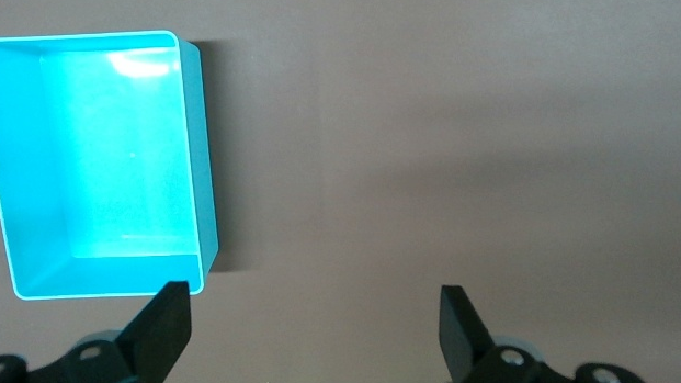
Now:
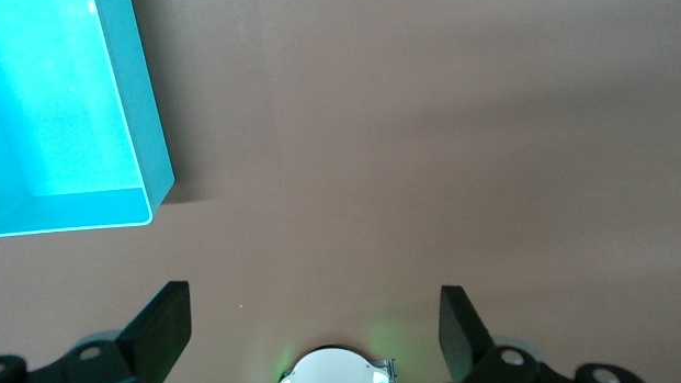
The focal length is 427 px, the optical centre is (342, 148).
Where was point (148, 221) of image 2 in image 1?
[199, 290]
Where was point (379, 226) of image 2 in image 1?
[416, 304]
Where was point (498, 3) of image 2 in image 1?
[535, 100]
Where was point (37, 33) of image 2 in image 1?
[109, 103]
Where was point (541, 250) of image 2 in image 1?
[572, 335]
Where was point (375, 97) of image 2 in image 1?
[420, 178]
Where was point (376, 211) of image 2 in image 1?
[414, 288]
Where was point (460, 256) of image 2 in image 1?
hidden
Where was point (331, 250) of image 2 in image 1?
[366, 327]
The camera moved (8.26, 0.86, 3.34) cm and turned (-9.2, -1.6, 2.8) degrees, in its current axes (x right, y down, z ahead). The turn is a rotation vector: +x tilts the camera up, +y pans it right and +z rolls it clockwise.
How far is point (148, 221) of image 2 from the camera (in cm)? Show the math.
Same point in image 1: (199, 290)
Lens distortion: small
Without the rotation = (199, 290) rotated by (9.2, 1.6, -2.8) degrees = (223, 222)
Parallax in x = 223 - 148 = 75 px
Pixels from centre = 223 - 342 = -119 px
Depth = (focal length · move right - pixels from centre · move ahead) / parallax = (427 · 8.26 - (-119) · 3.34) / 75 = (3527.02 - (-397.46)) / 75 = 3924.48 / 75 = 52.3 cm
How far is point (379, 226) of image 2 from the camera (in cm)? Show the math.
Same point in image 1: (416, 304)
Lens distortion: small
Without the rotation = (416, 304) rotated by (9.2, 1.6, -2.8) degrees = (431, 227)
Parallax in x = 431 - 379 = 52 px
Pixels from centre = 431 - 342 = 89 px
Depth = (focal length · move right - pixels from centre · move ahead) / parallax = (427 · 8.26 - 89 · 3.34) / 52 = (3527.02 - 297.26) / 52 = 3229.76 / 52 = 62.1 cm
